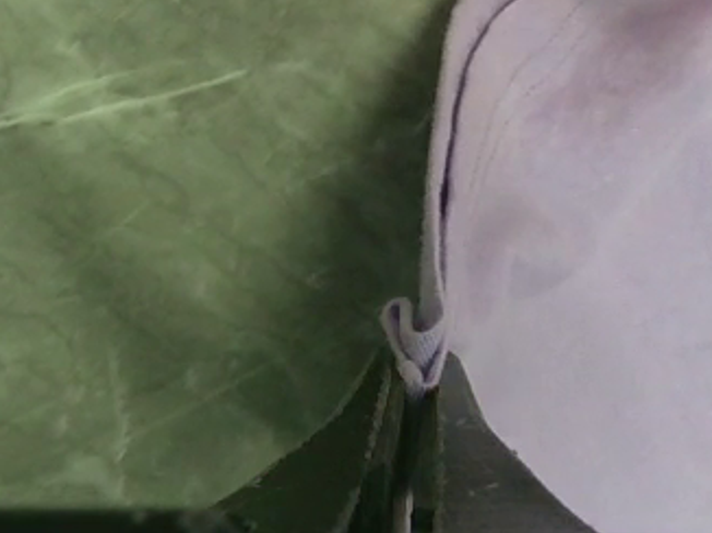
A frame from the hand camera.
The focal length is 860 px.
How far away from the viewer does the surface at column 254, row 147 sit? (Unit: m) A rough figure will do. 0.18 m
Estimate the distance that separates the surface at column 457, row 247 and the surface at column 520, row 9. (Unit: m) A rough figure will do. 0.06 m
Tell me: the surface at column 621, row 293 or the surface at column 520, row 9, which is nearer the camera? the surface at column 520, row 9
I'd like the distance from the camera to the surface at column 274, row 103. (Unit: m) A rough figure will do. 0.18 m
Taking depth into account, what's the distance between the surface at column 621, row 293 and the surface at column 254, row 147? (Unit: m) A rough figure will do. 0.12 m
Could you check if the surface at column 682, row 245 is closer to the camera than 0.5 m? yes
What is the depth value of the surface at column 402, row 143? (Unit: m) A rough figure will do. 0.20 m
